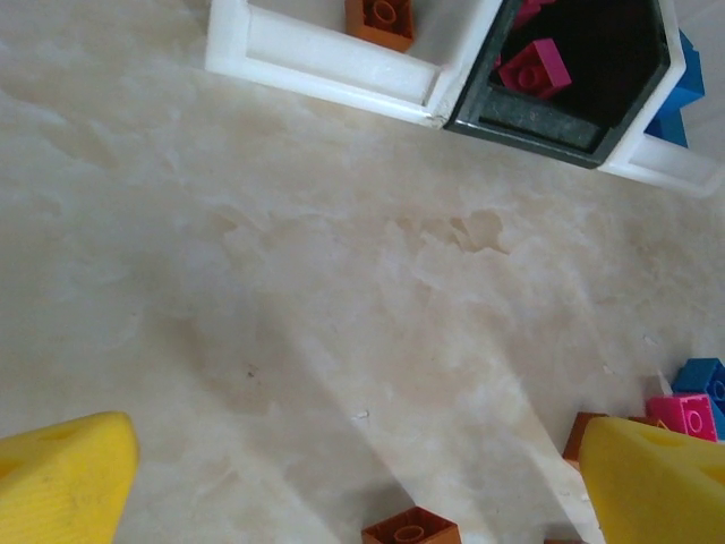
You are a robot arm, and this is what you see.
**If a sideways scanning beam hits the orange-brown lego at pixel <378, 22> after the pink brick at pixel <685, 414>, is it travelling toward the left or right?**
left

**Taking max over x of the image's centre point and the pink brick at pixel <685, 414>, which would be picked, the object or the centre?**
the object

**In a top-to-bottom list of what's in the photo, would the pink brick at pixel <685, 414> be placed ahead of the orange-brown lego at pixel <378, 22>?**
no

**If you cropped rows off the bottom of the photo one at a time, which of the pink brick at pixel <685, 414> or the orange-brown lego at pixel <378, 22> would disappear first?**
the pink brick

